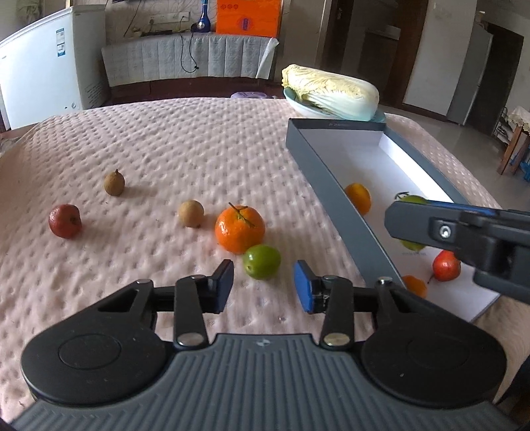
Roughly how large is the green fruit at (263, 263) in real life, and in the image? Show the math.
Physical span ~ 2.8 cm
Edge pixels: (243, 255), (278, 269)
Apparent span = sqrt((278 - 243)**2 + (269 - 255)**2) = 38 px
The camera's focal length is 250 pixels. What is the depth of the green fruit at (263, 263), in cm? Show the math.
Distance from the camera = focal length * physical span / apparent span = 250 * 2.8 / 38 = 18.4 cm
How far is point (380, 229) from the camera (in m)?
0.23
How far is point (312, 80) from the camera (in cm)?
41.5
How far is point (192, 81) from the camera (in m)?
1.49
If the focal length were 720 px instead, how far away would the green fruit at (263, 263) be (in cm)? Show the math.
Distance from the camera = focal length * physical span / apparent span = 720 * 2.8 / 38 = 53.1 cm
